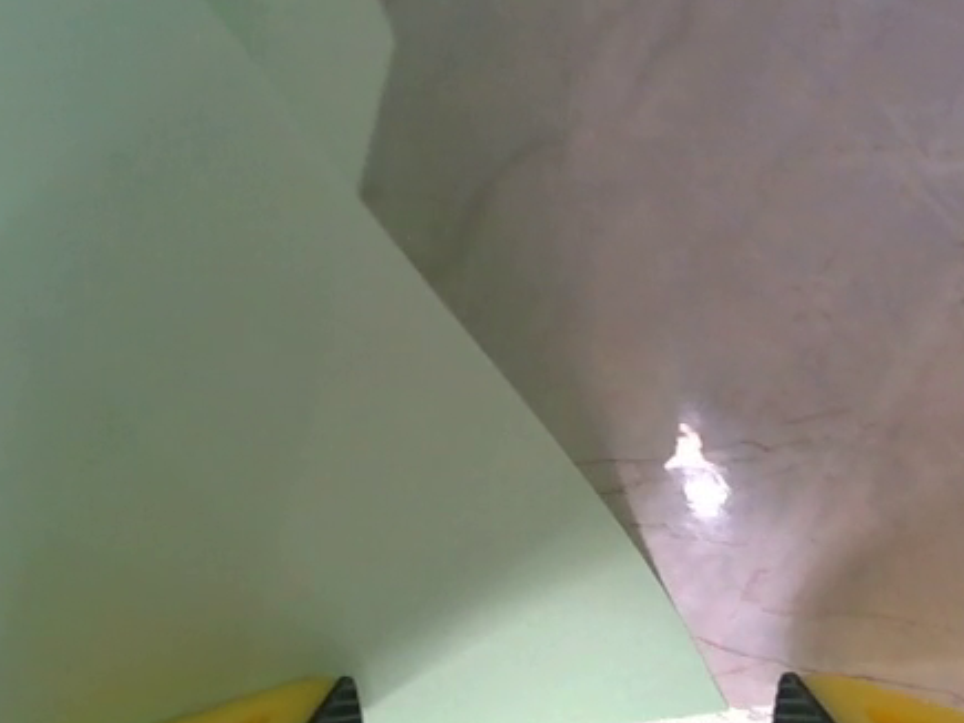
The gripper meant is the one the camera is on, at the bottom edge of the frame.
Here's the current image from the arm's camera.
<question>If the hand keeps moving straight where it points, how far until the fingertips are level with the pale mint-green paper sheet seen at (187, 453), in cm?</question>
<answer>0.9</answer>
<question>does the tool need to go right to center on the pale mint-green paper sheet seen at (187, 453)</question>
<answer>nope</answer>
